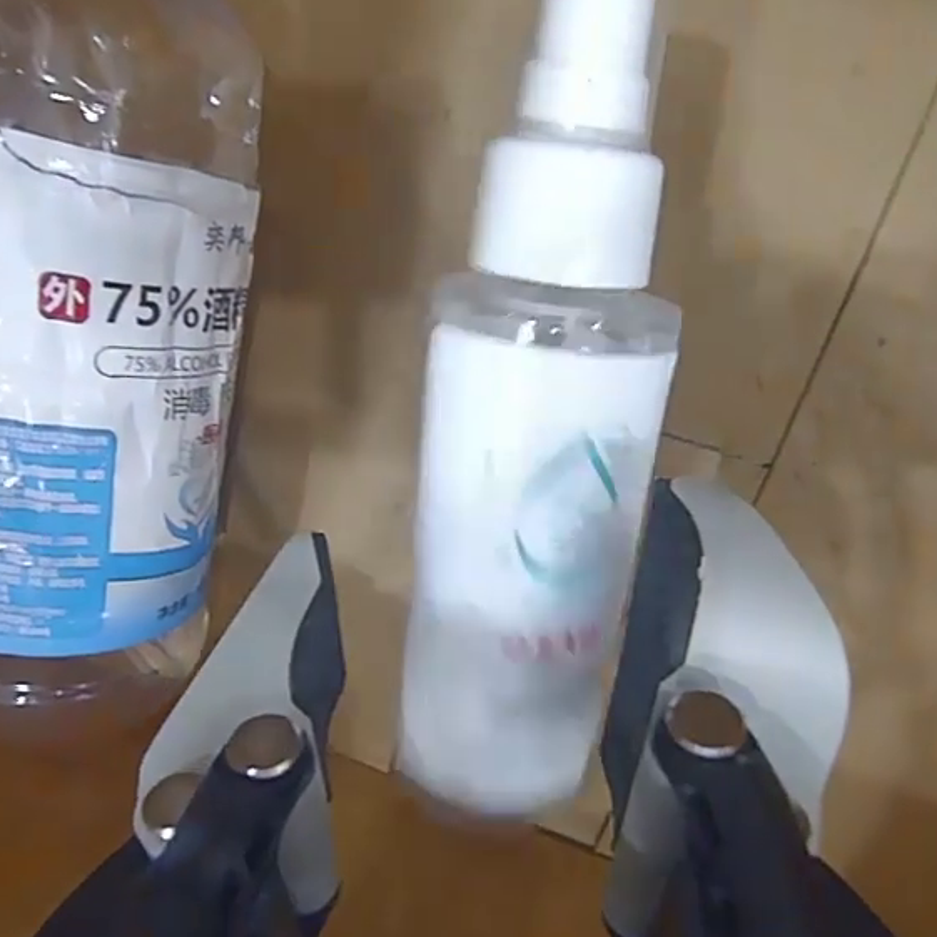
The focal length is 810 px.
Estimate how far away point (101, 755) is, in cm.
19.0
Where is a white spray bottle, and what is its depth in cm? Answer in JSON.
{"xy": [555, 353], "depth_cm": 9.9}
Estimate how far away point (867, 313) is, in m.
0.147
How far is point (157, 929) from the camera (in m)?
0.070
